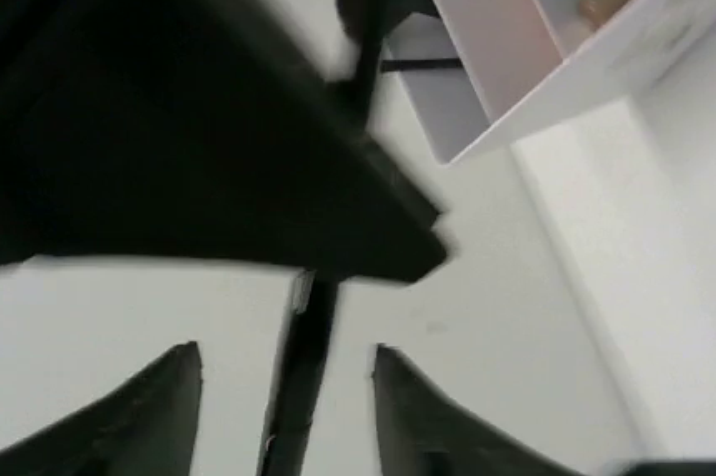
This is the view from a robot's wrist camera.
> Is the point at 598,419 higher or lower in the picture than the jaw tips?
In the picture, the point at 598,419 appears lower than the jaw tips.
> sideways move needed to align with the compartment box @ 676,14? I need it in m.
Looks like 0.171 m to the right.
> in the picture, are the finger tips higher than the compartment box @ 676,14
No.
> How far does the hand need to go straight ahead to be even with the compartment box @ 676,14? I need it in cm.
About 19.5 cm, forward only.
